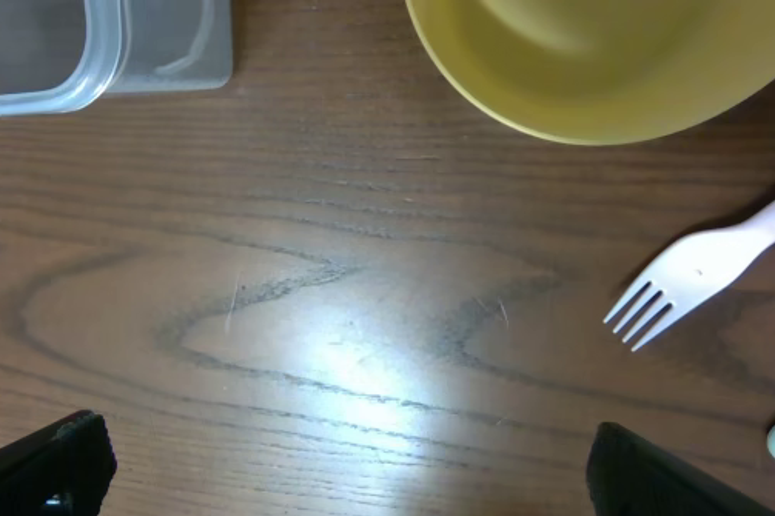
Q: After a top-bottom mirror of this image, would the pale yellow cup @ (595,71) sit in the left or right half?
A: Right.
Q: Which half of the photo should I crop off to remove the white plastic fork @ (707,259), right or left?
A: Right.
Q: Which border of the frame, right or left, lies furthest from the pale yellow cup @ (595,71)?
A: Left.
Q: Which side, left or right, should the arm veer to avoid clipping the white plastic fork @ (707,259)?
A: Left.
